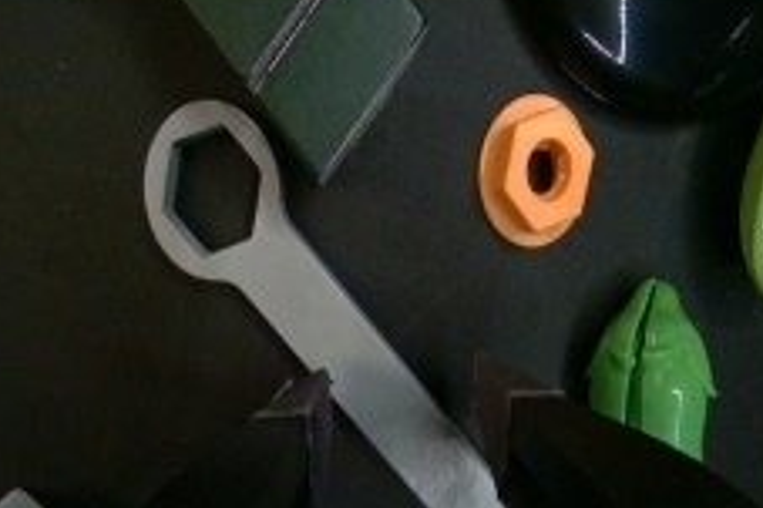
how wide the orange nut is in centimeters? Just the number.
3.1

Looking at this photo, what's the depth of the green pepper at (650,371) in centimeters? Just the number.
15.5

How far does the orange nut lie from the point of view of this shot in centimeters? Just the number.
16.7

